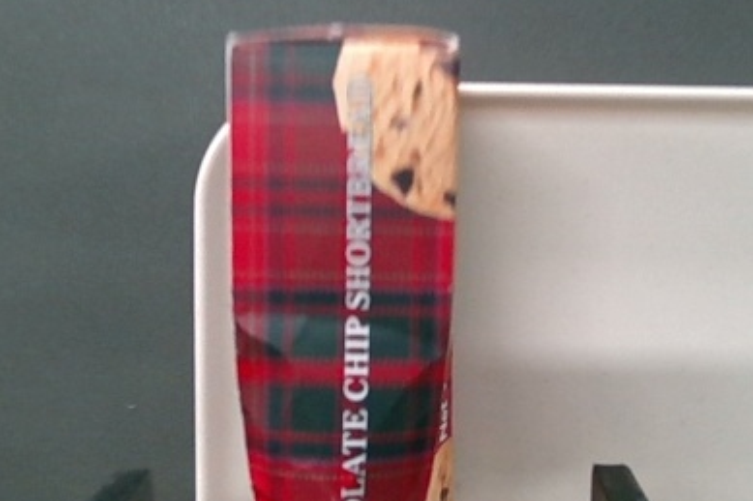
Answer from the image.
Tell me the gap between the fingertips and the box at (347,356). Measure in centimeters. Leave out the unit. 3.2
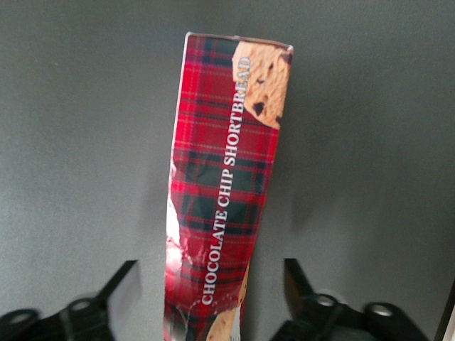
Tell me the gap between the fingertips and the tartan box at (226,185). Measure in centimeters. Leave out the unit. 6.2
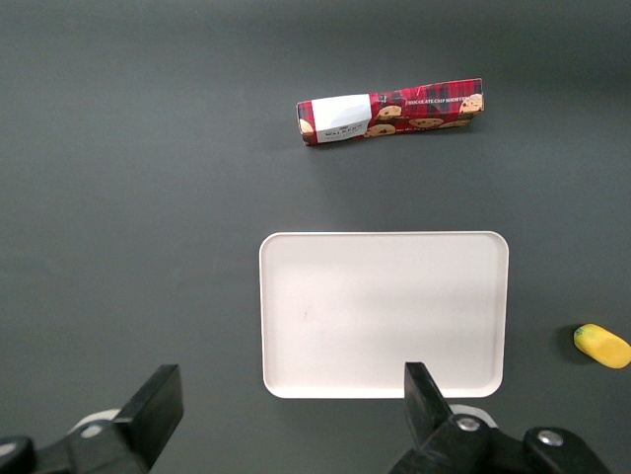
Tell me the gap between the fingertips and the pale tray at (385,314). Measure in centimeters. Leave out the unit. 45.0
